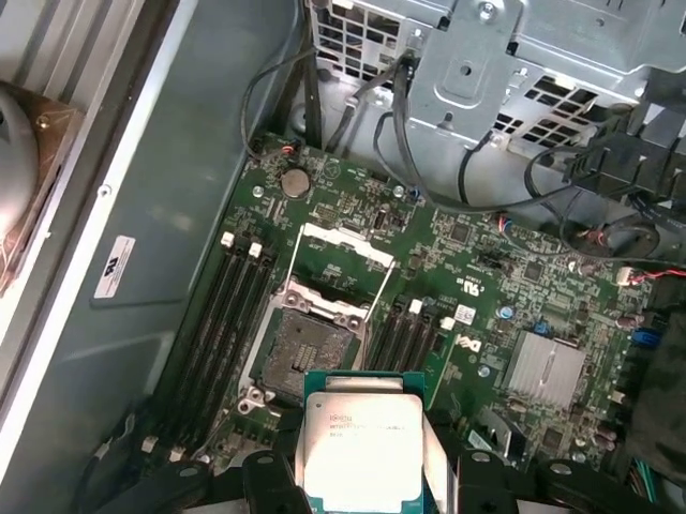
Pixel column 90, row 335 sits 0.20 m from the camera.
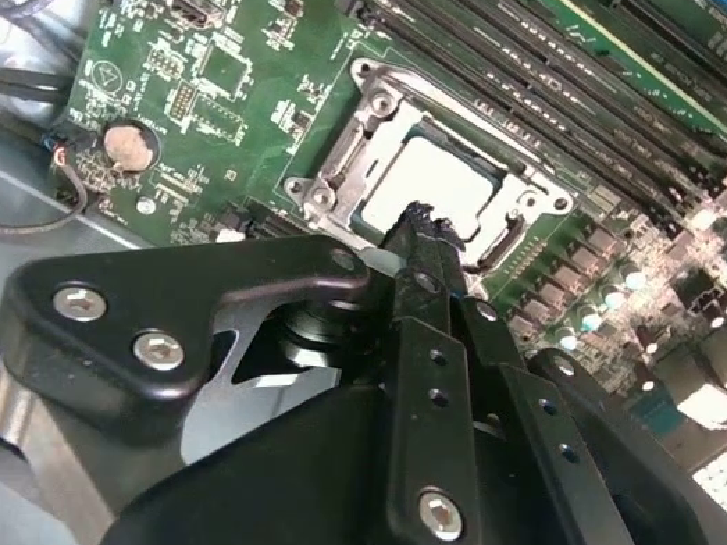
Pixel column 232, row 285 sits 0.09 m from the camera.
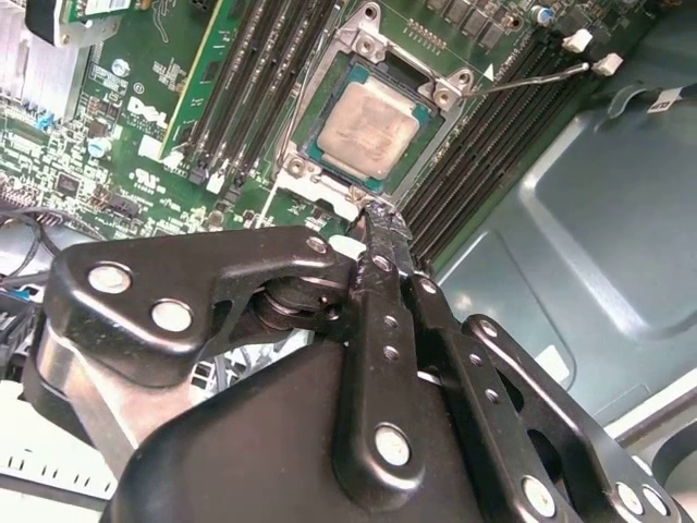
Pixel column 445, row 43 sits 0.21 m from the camera.
